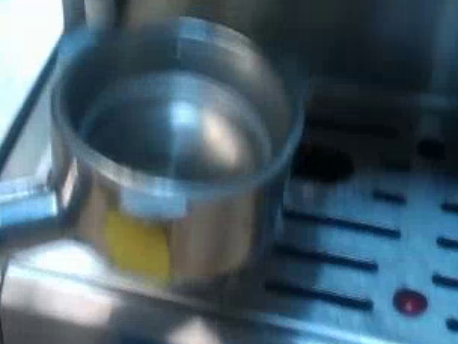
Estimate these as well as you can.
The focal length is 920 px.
The camera depth at the yellow tag at (x=137, y=243) is 227 millimetres.
To fit around the yellow tag at (x=137, y=243), the fingers should spread 16 millimetres.
The image puts the drip tray at (x=362, y=334) at a depth of 304 millimetres.
